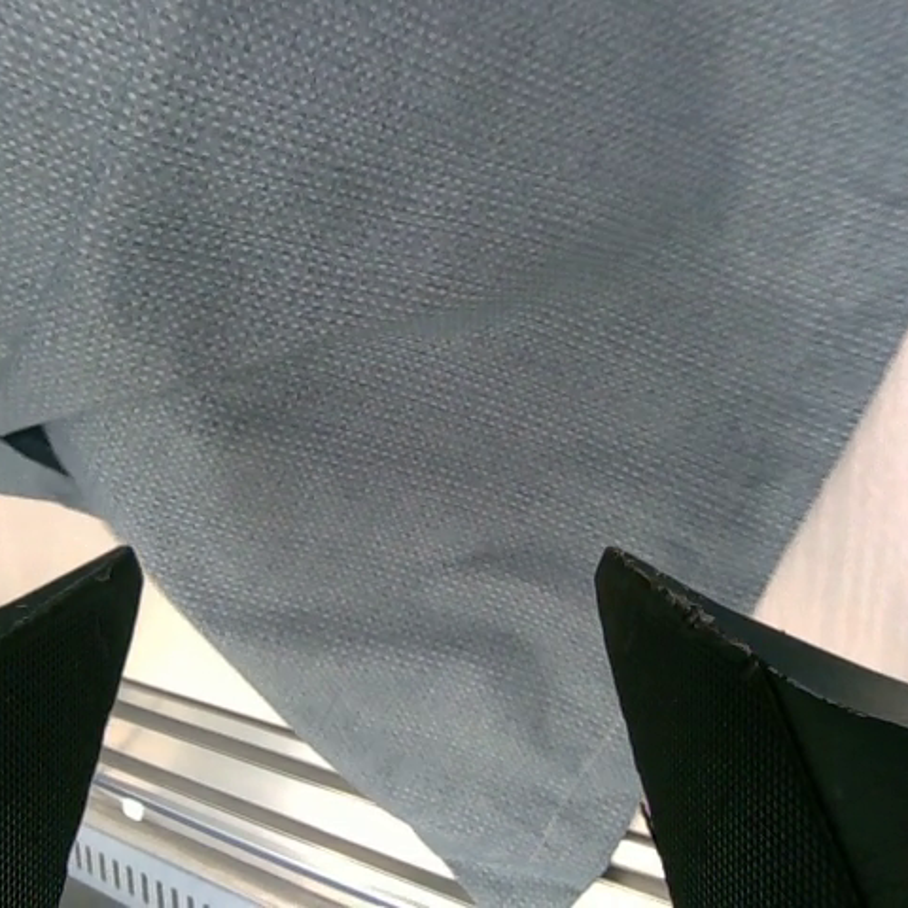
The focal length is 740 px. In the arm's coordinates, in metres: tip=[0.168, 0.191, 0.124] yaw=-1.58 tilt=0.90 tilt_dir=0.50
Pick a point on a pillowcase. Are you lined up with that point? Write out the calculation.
Pillowcase: at (401, 282)
Going straight down, the gripper lands at: (518, 499)
Offset right in the image ≈ -0.013 m
Offset up in the image ≈ 0.060 m
Image right, in the arm's axes = (cos(yaw), sin(yaw)) = (cos(-1.58), sin(-1.58)) = (-0.009, -1.000)
Image up, in the arm's axes = (-sin(yaw), cos(yaw)) = (1.000, -0.009)
Move = offset right × image right + offset up × image up = -0.013 × (-0.009, -1.000) + 0.060 × (1.000, -0.009) = (0.060, 0.012) m
New position = tip + move = (0.168, 0.191) + (0.060, 0.012) = (0.228, 0.203) m
Length of the move = √(0.060² + 0.012²) = 0.061 m
Lined up (within 0.02 m)? 0.061 ≥ 0.02, so no
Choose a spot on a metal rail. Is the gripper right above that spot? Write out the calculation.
Metal rail: at (214, 727)
Going straight down, the gripper lands at: (518, 499)
Offset right in the image ≈ -0.154 m
Offset up in the image ≈ -0.125 m
Image right, in the arm's axes = (cos(yaw), sin(yaw)) = (cos(-1.58), sin(-1.58)) = (-0.009, -1.000)
Image up, in the arm's axes = (-sin(yaw), cos(yaw)) = (1.000, -0.009)
Move = offset right × image right + offset up × image up = -0.154 × (-0.009, -1.000) + (-0.125) × (1.000, -0.009) = (-0.124, 0.155) m
New position = tip + move = (0.168, 0.191) + (-0.124, 0.155) = (0.044, 0.346) m
Length of the move = √((-0.124)² + 0.155²) = 0.198 m
Lined up (within 0.02 m)? 0.198 ≥ 0.02, so no
